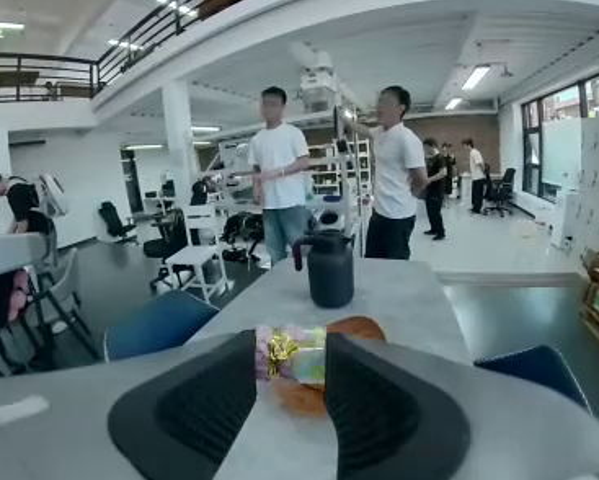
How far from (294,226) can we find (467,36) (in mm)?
2773

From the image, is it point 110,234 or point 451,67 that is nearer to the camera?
point 451,67

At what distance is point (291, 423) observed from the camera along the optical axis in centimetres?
39.2

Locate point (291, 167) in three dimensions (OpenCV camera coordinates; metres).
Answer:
(-0.060, -0.534, 1.762)

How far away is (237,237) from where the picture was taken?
2885 millimetres

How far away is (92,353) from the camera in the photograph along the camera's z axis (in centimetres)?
141.9

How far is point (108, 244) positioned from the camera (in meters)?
4.68

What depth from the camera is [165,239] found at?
2482mm

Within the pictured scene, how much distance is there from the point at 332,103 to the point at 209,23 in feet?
5.12

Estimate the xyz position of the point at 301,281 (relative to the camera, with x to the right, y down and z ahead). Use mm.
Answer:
(6, 153, 907)

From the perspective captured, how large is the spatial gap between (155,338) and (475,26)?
3326 mm

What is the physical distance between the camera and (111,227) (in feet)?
16.27

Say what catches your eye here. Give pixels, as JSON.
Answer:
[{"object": "small sweet", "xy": [288, 351]}, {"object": "dish", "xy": [359, 330]}]

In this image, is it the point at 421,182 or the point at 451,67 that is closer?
the point at 421,182

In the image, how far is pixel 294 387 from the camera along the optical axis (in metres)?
0.42

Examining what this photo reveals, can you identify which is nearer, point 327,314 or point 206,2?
point 327,314

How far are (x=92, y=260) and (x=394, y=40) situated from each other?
579.1cm

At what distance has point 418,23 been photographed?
192.6 centimetres
